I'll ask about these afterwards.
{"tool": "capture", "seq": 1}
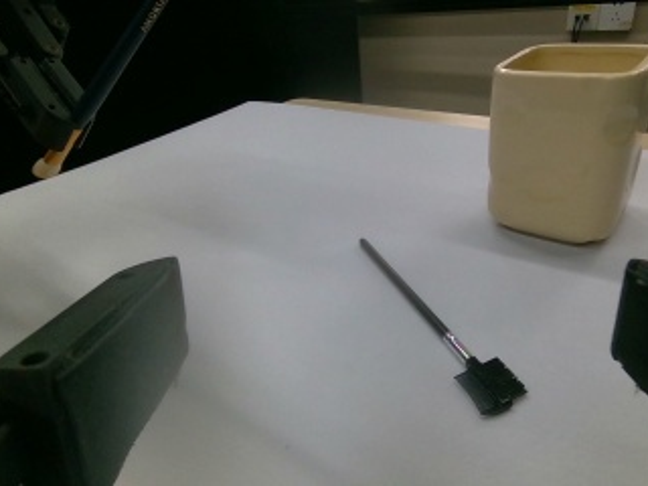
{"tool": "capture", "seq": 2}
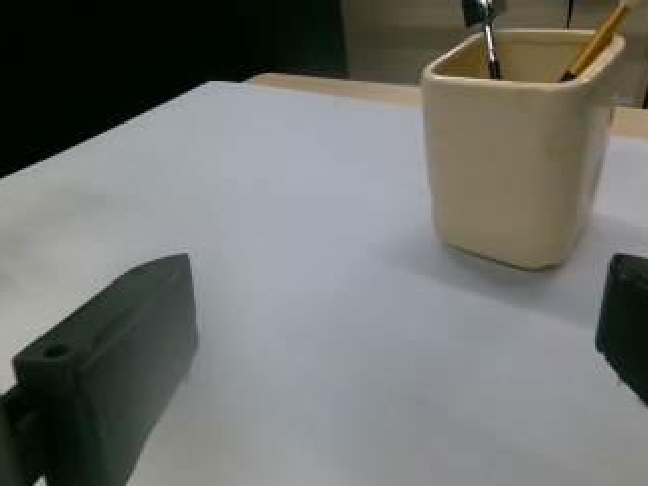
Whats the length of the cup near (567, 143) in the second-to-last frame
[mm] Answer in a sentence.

That's around 133 mm.

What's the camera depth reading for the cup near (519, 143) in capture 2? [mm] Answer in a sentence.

Its depth is about 200 mm.

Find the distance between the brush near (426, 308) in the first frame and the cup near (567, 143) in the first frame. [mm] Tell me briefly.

~125 mm

